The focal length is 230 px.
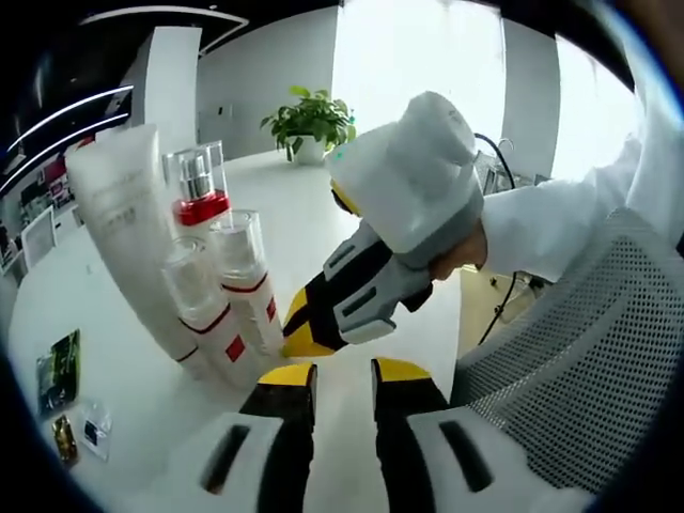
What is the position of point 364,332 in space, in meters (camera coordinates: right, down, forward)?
(0.012, 0.047, 0.134)

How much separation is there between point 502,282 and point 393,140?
189.4cm

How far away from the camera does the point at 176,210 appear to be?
11.0cm

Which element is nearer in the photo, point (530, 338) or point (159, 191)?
point (159, 191)

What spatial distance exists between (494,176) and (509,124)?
646 mm

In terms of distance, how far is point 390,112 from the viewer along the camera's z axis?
195.5 centimetres

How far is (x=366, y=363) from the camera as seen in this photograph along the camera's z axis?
6.86 inches

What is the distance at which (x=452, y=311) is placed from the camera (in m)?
0.227

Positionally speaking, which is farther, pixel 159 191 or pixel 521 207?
pixel 521 207

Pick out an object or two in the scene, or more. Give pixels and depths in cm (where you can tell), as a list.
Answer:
- tube [126, 219]
- tall bottle [199, 192]: 11.8 cm
- white table [118, 352]

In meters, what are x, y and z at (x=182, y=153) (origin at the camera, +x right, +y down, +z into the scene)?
(-0.101, -0.064, 0.101)

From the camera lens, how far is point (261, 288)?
5.27 inches

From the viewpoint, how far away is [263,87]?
212.1 cm

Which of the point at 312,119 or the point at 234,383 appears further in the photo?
the point at 312,119

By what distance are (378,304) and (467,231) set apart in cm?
6.7

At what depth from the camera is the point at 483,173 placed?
1722mm

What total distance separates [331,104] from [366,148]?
947 millimetres

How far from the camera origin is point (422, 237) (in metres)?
0.103
